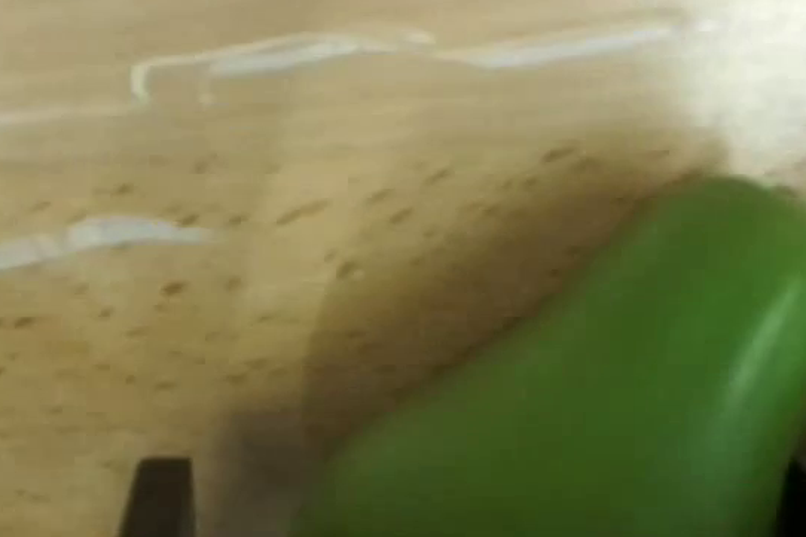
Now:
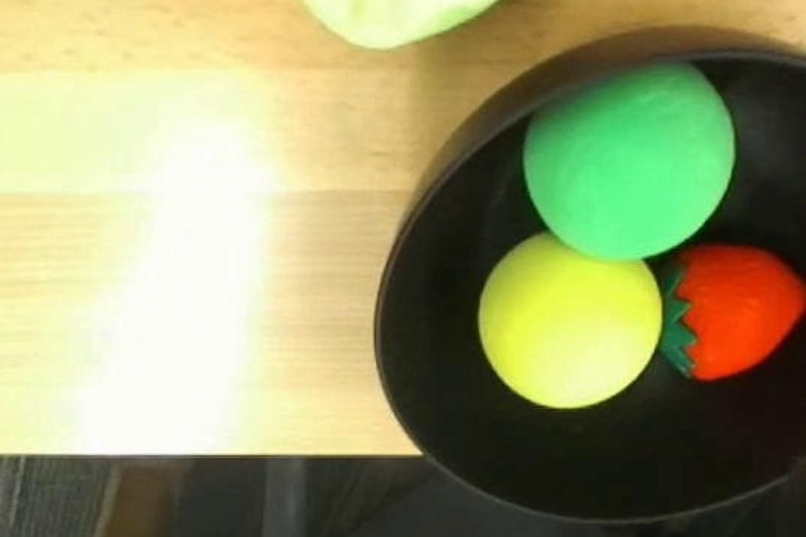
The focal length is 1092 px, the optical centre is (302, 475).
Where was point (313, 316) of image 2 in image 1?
out of view
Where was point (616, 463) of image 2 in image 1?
out of view
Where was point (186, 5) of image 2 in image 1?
out of view
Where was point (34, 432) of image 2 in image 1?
out of view
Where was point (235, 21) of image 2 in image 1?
out of view
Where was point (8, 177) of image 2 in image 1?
out of view
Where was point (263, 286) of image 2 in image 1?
out of view
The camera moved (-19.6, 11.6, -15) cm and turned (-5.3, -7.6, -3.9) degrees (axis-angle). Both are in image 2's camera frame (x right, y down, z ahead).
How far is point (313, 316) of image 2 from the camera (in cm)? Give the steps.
Match in image 1: out of view, so can't triangulate
Estimated depth ~ 40.0 cm
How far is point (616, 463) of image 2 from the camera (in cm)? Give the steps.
Match in image 1: out of view, so can't triangulate
Estimated depth ~ 37.2 cm
